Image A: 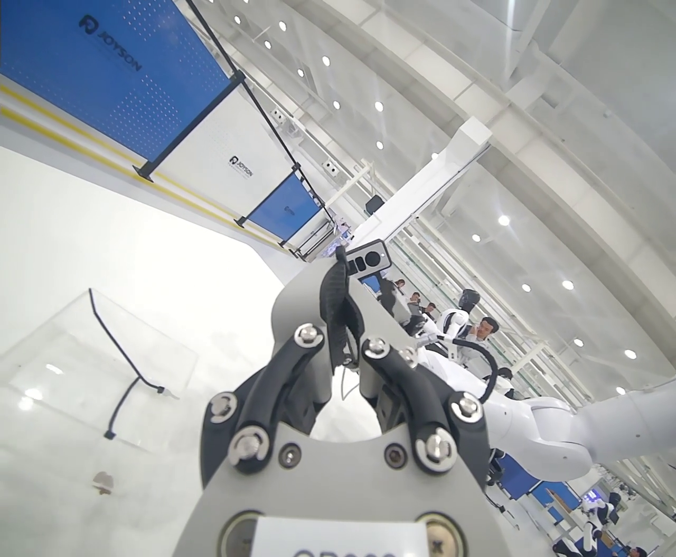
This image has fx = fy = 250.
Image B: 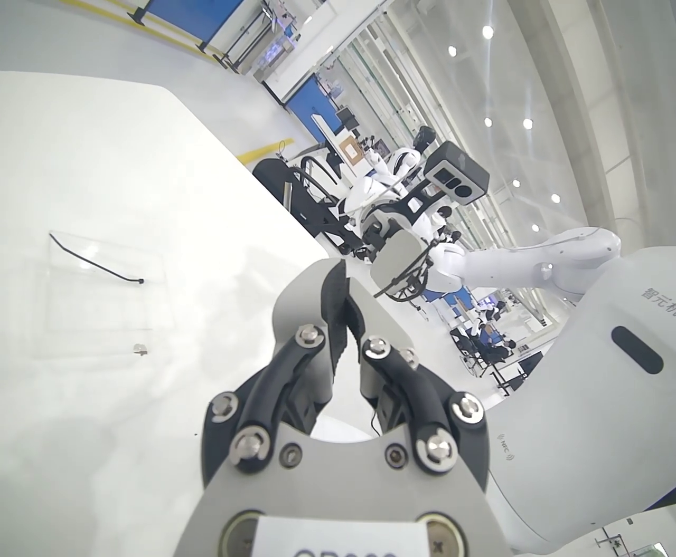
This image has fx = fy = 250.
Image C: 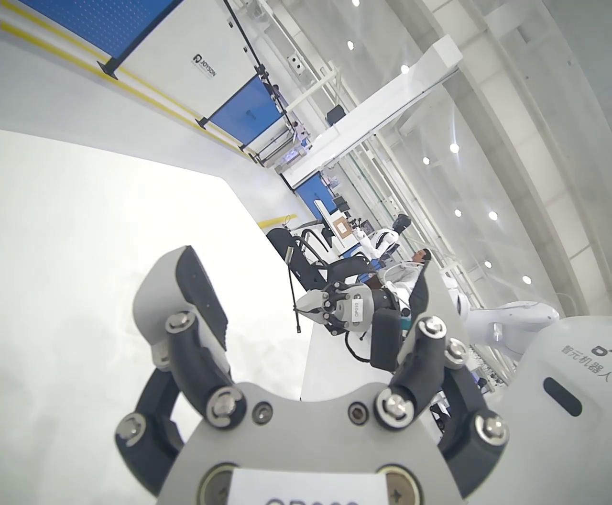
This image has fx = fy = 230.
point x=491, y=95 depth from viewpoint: 3.17 metres
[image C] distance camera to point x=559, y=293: 4.52 metres
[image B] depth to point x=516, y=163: 4.86 metres
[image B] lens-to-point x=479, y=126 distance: 4.73 metres
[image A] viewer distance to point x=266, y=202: 3.44 metres
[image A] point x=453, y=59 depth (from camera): 3.38 metres
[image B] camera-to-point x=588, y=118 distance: 3.58 metres
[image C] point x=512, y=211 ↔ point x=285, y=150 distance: 4.92 metres
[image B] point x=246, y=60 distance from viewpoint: 3.85 metres
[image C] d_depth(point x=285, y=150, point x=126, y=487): 4.84 metres
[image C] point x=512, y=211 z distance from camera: 4.50 metres
